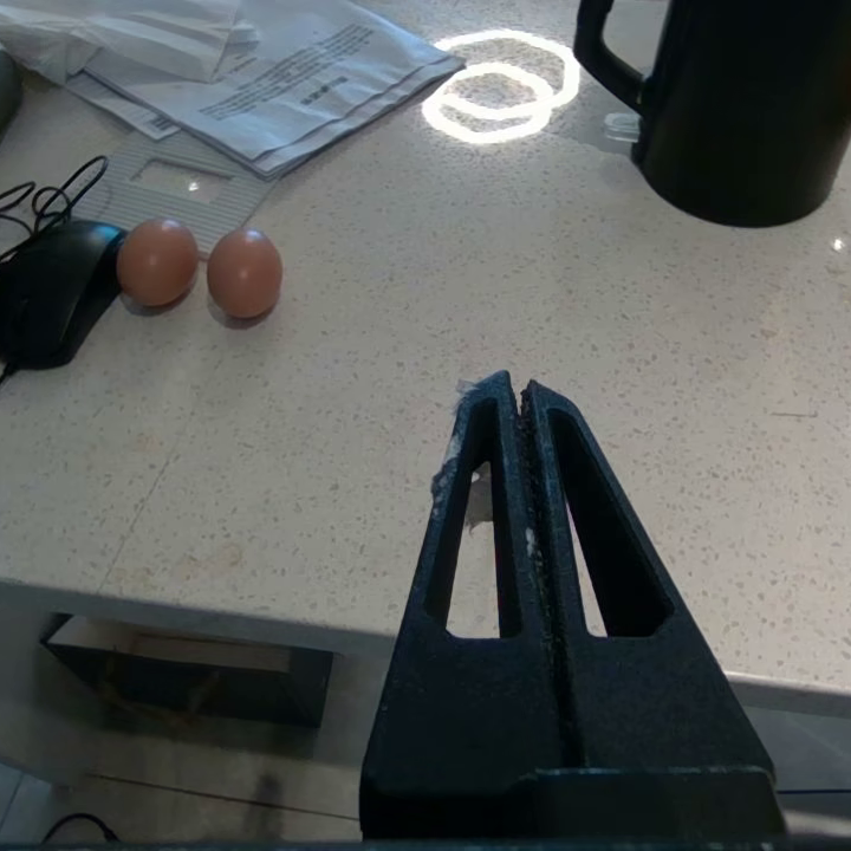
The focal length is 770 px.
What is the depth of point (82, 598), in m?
0.379
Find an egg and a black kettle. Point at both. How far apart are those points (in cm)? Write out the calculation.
Egg: pixel (242, 258), depth ≈ 44.9 cm
Black kettle: pixel (747, 102), depth ≈ 45.3 cm
Difference in the image plane ≈ 31.3 cm
Depth difference = 45.3 − 44.9 = 0.4 cm
Distance = √(difference in the image plane² + depth difference²) = √(31.3² + 0.4²) = 31.3 cm
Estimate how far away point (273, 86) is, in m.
0.610
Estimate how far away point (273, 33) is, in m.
0.660
